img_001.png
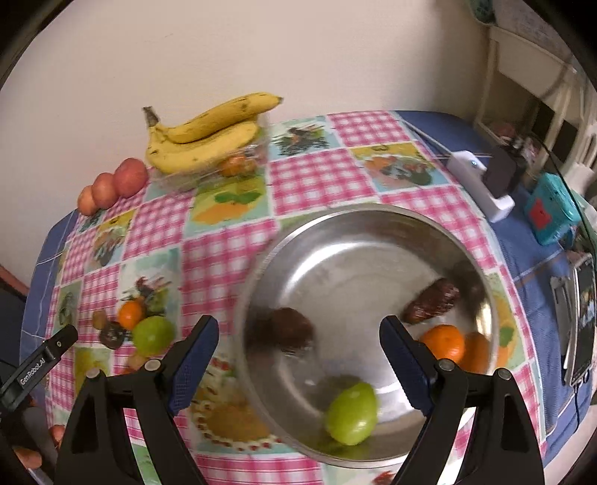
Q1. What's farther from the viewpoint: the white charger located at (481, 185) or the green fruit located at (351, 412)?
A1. white charger

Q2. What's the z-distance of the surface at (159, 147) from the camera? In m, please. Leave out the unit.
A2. 0.260

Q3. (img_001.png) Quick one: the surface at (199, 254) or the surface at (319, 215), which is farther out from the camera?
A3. surface at (199, 254)

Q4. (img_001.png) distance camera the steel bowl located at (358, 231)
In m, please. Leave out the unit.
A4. 0.224

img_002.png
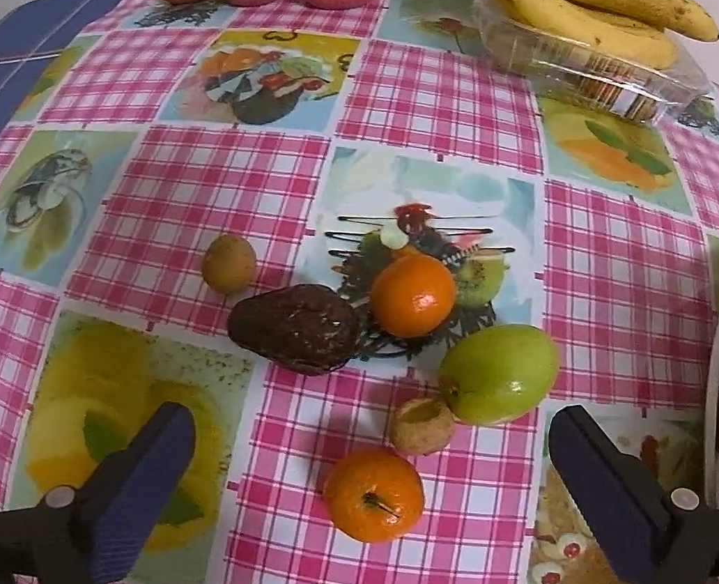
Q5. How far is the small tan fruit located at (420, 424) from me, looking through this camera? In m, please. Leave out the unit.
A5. 0.154

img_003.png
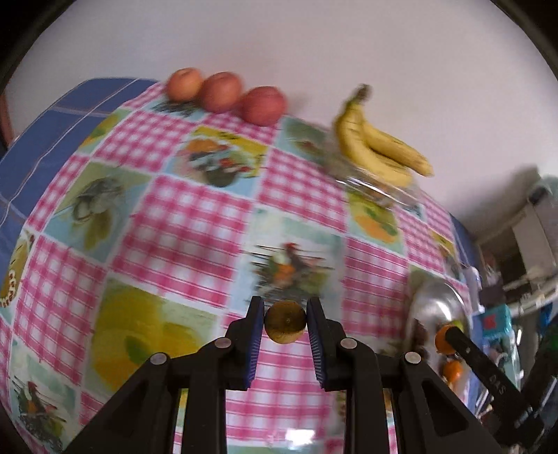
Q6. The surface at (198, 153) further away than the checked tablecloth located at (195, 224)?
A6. yes

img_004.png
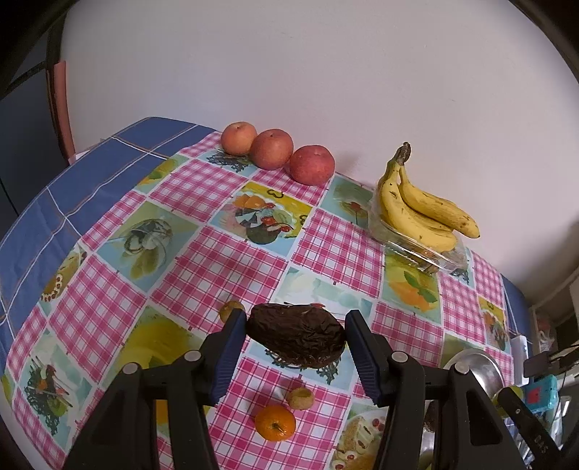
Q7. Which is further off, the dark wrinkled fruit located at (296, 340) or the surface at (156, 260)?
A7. surface at (156, 260)

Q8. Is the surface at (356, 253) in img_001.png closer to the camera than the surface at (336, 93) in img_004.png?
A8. yes

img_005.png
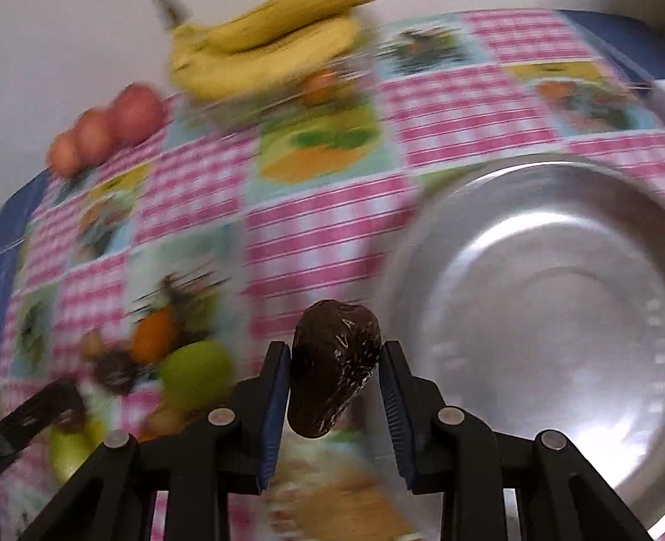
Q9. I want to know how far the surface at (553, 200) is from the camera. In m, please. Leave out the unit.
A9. 0.182

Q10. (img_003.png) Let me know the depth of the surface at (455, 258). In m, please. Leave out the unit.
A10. 0.388

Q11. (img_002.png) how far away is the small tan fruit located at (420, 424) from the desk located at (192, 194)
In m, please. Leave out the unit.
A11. 0.167

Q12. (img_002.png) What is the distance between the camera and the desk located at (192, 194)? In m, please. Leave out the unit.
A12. 0.218

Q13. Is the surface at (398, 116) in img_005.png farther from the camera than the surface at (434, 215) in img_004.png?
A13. no

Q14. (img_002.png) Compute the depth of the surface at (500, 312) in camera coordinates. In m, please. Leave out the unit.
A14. 0.196

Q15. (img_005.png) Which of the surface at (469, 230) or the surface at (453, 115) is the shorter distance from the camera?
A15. surface at (469, 230)

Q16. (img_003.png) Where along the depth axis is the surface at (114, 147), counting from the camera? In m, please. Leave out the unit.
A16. 0.202

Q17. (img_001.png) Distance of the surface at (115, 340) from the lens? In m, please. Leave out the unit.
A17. 0.193

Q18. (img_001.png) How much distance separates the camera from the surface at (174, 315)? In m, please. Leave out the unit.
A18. 0.224

